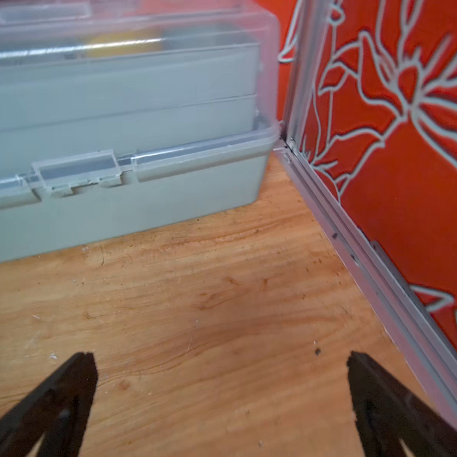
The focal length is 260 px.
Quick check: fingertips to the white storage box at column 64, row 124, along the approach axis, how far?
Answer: 208 millimeters
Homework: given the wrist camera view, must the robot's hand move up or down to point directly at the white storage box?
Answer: up
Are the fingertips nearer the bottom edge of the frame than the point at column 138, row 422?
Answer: no
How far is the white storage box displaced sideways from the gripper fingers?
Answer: left by 166 millimeters
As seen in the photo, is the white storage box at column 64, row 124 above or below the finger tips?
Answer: above
